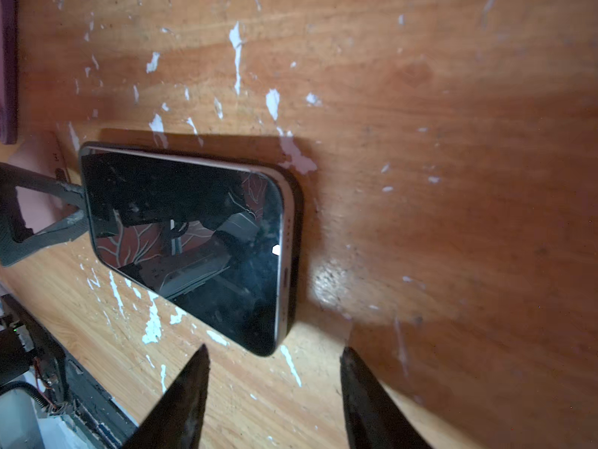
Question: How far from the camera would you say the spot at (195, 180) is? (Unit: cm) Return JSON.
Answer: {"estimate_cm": 10.0}

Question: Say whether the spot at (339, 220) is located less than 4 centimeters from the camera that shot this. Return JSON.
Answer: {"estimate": false}

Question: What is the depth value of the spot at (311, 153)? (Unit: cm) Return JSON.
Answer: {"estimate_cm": 9.1}

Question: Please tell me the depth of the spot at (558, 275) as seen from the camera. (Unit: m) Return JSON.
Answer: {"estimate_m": 0.071}

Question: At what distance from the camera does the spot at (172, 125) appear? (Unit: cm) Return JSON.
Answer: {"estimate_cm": 11.8}

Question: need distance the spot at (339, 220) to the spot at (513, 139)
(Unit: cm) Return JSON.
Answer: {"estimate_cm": 5.0}

